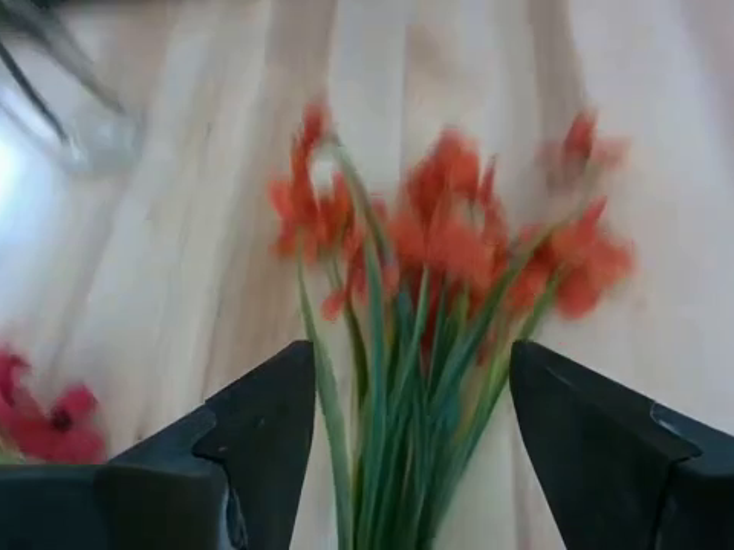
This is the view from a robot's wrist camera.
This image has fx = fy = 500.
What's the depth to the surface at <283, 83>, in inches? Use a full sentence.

From where the picture was taken, the surface at <283, 83> is about 11.7 inches away.

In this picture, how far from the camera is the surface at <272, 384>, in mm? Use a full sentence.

The range from the camera to the surface at <272, 384> is 83 millimeters.

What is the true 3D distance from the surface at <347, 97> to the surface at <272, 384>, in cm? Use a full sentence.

Going straight from the surface at <347, 97> to the surface at <272, 384> covers 22.7 centimeters.

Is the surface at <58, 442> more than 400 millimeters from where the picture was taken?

no

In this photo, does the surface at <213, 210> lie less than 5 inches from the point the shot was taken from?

no

